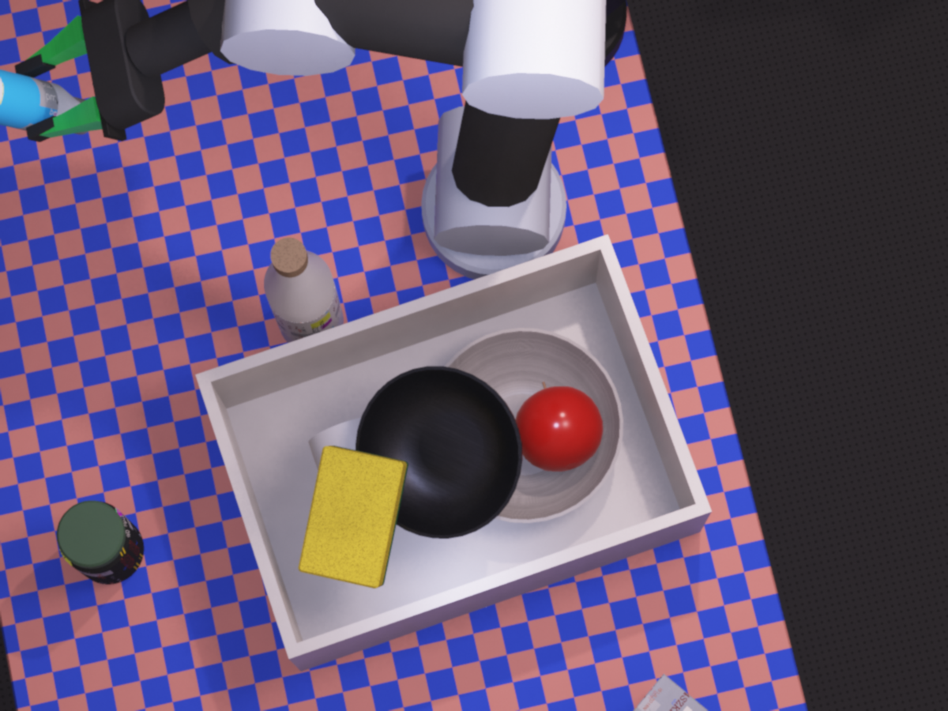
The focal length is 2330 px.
- What depth would a depth sensor at the camera report for the bottle located at [31, 100]?
- 1.88 metres
- how long is the sponge located at [353, 517] actually, not in the image
- 0.11 metres
- 0.05 metres: is the sponge located at [353, 517] wider than that?
- Yes
- How much is the distance from the bowl located at [445, 449] to the bottle located at [31, 100]?
- 0.46 metres
